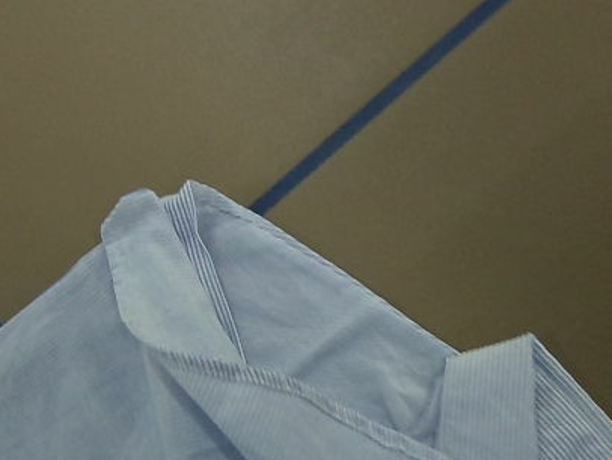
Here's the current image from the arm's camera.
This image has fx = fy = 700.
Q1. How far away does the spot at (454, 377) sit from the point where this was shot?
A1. 13.5in

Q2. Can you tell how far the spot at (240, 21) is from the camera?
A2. 16.9in

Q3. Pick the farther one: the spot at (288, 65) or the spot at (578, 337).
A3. the spot at (288, 65)

